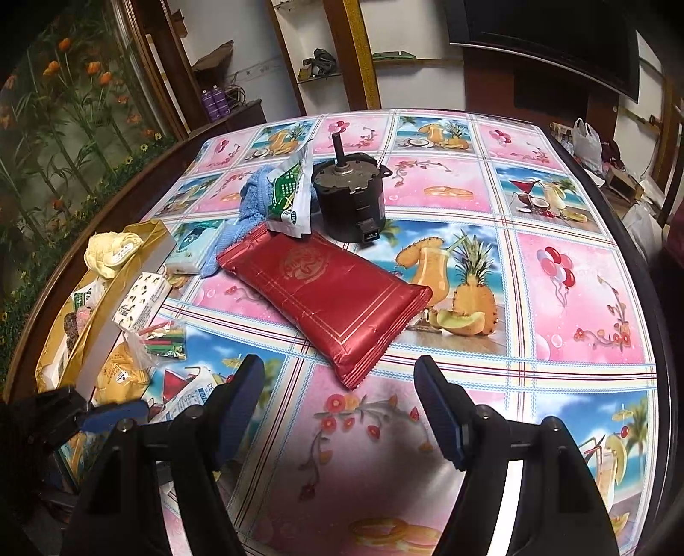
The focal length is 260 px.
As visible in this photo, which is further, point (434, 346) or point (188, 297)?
point (188, 297)

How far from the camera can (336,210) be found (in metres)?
0.20

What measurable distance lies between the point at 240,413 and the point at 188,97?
67.97 inches

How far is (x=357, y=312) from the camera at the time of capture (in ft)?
0.52

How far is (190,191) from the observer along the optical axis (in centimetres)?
42.1

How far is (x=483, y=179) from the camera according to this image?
0.26m

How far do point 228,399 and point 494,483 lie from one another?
84mm

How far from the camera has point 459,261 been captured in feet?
0.63

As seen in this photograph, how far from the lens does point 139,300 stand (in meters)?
0.21

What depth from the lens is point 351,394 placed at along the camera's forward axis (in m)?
0.15

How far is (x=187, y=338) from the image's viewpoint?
0.657 ft

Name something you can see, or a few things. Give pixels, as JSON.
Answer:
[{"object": "bench", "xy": [576, 299]}]

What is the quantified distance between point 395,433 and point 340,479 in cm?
4.0

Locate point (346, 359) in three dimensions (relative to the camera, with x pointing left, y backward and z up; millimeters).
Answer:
(-4, -146, -39)

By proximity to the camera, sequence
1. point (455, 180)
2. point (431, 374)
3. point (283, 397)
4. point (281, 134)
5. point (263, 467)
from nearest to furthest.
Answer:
point (431, 374)
point (263, 467)
point (283, 397)
point (455, 180)
point (281, 134)

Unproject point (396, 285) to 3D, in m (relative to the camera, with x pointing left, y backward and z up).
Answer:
(-0.037, -0.168, 0.003)

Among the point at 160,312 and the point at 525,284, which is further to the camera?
the point at 160,312

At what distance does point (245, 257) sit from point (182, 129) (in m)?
1.39
